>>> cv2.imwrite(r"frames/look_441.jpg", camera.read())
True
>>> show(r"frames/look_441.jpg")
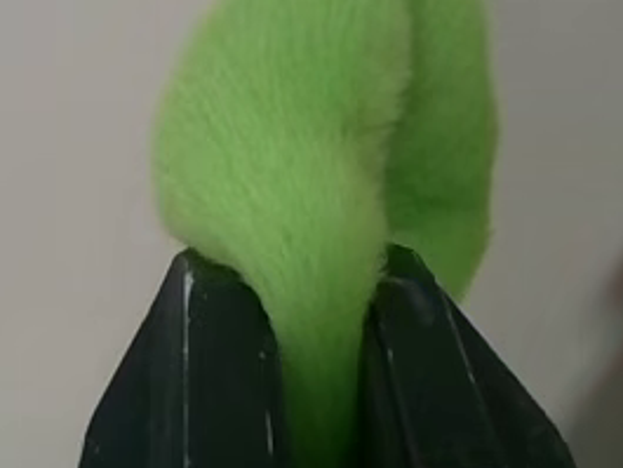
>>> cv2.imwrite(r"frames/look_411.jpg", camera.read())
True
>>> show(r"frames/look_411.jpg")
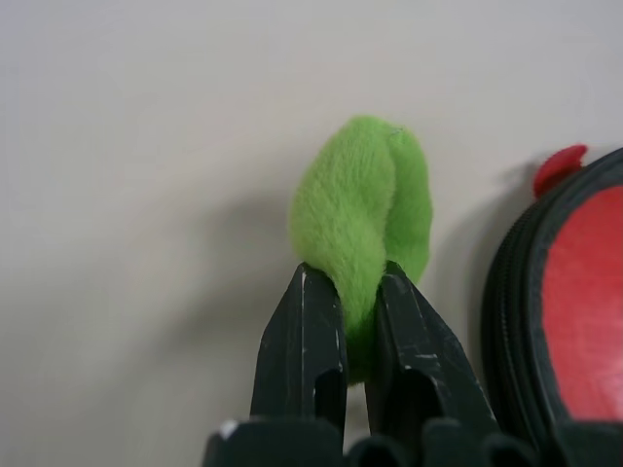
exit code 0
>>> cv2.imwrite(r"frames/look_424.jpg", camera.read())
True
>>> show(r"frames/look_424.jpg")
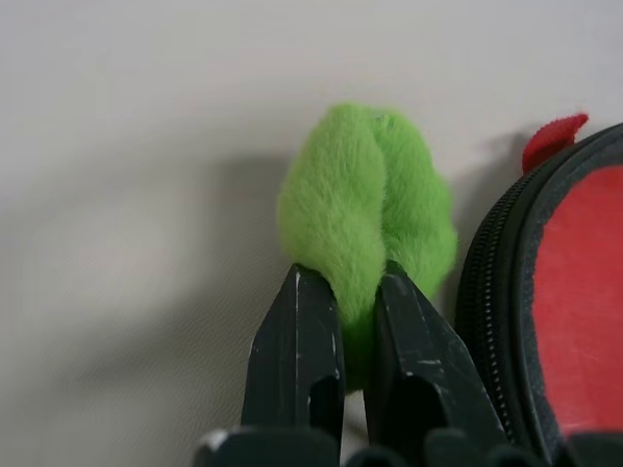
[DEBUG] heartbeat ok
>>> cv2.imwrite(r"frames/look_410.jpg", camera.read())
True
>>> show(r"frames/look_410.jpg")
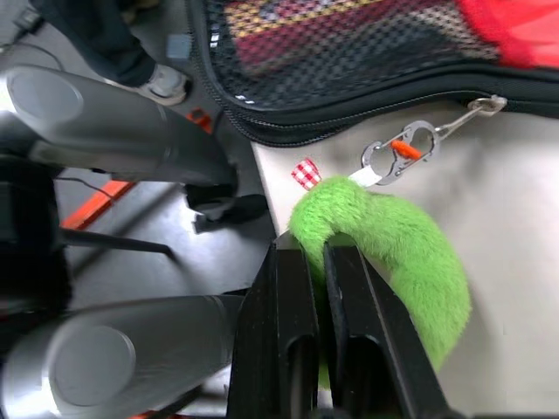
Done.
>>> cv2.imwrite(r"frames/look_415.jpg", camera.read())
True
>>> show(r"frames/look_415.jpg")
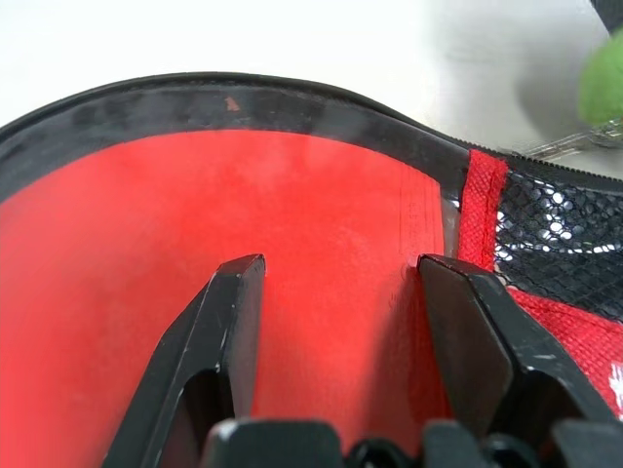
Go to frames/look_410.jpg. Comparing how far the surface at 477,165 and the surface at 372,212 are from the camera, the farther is the surface at 477,165.
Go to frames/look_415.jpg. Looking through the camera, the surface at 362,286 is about 10.5cm away.
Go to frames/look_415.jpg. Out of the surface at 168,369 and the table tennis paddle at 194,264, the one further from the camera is the table tennis paddle at 194,264.
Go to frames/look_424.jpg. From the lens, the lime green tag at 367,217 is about 8.1cm away.
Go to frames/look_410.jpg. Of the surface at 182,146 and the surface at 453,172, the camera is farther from the surface at 182,146.
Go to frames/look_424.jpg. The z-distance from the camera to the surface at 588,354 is 11.6cm.
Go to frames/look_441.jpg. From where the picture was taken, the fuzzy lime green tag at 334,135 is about 8.1cm away.
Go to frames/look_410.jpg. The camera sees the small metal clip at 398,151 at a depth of 13.5cm.
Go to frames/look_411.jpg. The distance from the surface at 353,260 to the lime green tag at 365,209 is 1.2cm.
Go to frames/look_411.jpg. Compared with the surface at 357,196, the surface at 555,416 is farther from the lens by 2.4cm.
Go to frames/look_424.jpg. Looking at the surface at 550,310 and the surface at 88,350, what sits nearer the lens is the surface at 88,350.
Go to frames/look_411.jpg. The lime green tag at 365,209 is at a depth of 8.0cm.
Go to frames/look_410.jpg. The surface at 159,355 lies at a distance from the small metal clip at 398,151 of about 26.3cm.
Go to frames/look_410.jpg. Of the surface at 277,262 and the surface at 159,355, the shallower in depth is the surface at 277,262.
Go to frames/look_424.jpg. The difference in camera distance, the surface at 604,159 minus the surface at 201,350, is 2.9cm.
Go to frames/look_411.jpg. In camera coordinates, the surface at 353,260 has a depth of 7.4cm.
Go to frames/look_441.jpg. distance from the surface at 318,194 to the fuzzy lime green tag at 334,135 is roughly 0.7cm
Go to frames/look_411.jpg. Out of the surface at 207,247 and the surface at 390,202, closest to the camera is the surface at 390,202.
